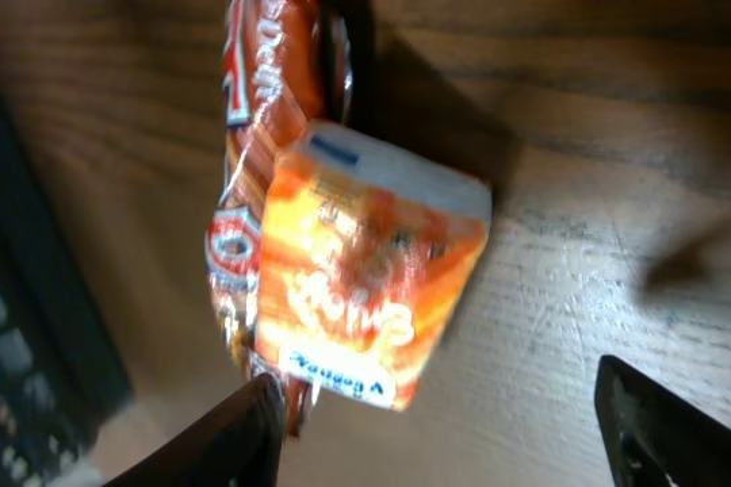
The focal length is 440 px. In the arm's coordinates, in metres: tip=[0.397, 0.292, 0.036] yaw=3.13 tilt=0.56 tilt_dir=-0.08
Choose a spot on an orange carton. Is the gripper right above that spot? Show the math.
Orange carton: pixel (364, 286)
Spot straight below the gripper: (503, 316)
Error right in the image ~ -0.020 m
Error up in the image ~ 0.020 m
Image right, in the arm's axes = (cos(yaw), sin(yaw)) = (cos(3.13), sin(3.13)) = (-1.000, 0.012)
Image up, in the arm's axes = (-sin(yaw), cos(yaw)) = (-0.012, -1.000)
Move = error right * image right + error up * image up = -0.020 * (-1.000, 0.012) + 0.020 * (-0.012, -1.000) = (0.020, -0.020) m
Target = tip + move = (0.397, 0.292) + (0.020, -0.020) = (0.417, 0.272) m
Distance to move = sqrt(0.020**2 + (-0.020)**2) = 0.028 m
Lined up (within 0.02 m)? 0.028 >= 0.02, so no
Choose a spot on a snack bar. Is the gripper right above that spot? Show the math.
Snack bar: pixel (270, 81)
Spot straight below the gripper: (503, 316)
Error right in the image ~ -0.052 m
Error up in the image ~ 0.063 m
Image right, in the arm's axes = (cos(yaw), sin(yaw)) = (cos(3.13), sin(3.13)) = (-1.000, 0.012)
Image up, in the arm's axes = (-sin(yaw), cos(yaw)) = (-0.012, -1.000)
Move = error right * image right + error up * image up = -0.052 * (-1.000, 0.012) + 0.063 * (-0.012, -1.000) = (0.051, -0.064) m
Target = tip + move = (0.397, 0.292) + (0.051, -0.064) = (0.448, 0.228) m
Distance to move = sqrt(0.051**2 + (-0.064)**2) = 0.082 m
Lined up (within 0.02 m)? 0.082 >= 0.02, so no
